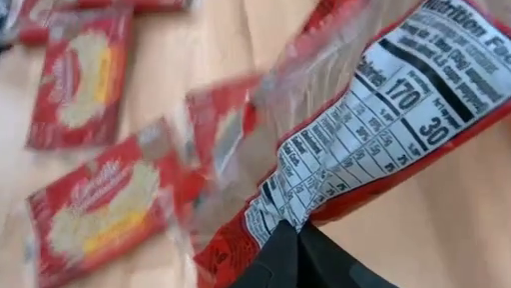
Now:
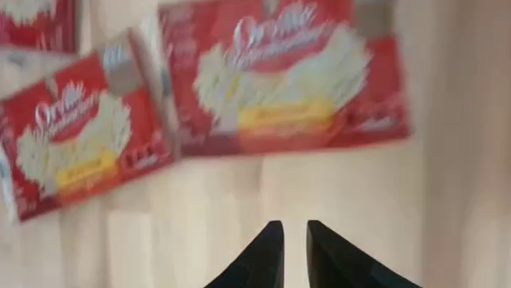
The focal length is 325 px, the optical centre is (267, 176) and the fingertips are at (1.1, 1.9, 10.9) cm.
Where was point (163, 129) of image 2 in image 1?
[188, 180]
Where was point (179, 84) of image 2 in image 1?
[201, 140]
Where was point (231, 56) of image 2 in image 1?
[241, 115]
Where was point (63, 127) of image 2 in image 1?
[97, 198]
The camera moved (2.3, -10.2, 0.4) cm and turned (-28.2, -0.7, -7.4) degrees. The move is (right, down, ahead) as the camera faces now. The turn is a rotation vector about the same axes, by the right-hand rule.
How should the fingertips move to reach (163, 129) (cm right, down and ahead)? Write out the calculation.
Same point in image 1: (188, 180)
Lens distortion: small
Corrected for the turn = (188, 180) rotated by (28.2, 0.7, 7.4) degrees = (193, -5)
Disparity in y = -5 - 129 = -134 px
Pixels from centre = -5 - 176 = -181 px
Depth = (focal length · move down - pixels from centre · move ahead) / disparity = (325 · (-10.2) - (-181) · 0.4) / (-134) = (-3315 - (-72.4)) / (-134) = -3242.6 / (-134) = 24.2 cm
Right of the camera = (x - centre x) · depth / focal length = (163 - 267) · 24.2 / 325 = -7.7 cm
Down from the camera = (y - centre y) · depth / focal length = (129 - 176) · 24.2 / 325 = -3.5 cm
Offset = (right, down, depth) - fingertips = (-7.7, -3.5, 24.2) - (1.1, 1.9, 10.9) = (-8.8, -5.4, 13.3) cm
Between the fingers? no
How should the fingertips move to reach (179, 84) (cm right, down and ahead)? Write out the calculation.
Same point in image 1: (201, 140)
Lens distortion: small
Corrected for the turn = (201, 140) rotated by (28.2, 0.7, 7.4) degrees = (210, -58)
Disparity in y = -58 - 84 = -142 px
Pixels from centre = -58 - 176 = -234 px
Depth = (focal length · move down - pixels from centre · move ahead) / disparity = (325 · (-10.2) - (-234) · 0.4) / (-142) = (-3315 - (-93.6)) / (-142) = -3221.4 / (-142) = 22.7 cm
Right of the camera = (x - centre x) · depth / focal length = (179 - 267) · 22.7 / 325 = -6.1 cm
Down from the camera = (y - centre y) · depth / focal length = (84 - 176) · 22.7 / 325 = -6.4 cm
Offset = (right, down, depth) - fingertips = (-6.1, -6.4, 22.7) - (1.1, 1.9, 10.9) = (-7.2, -8.3, 11.8) cm
Between the fingers? no
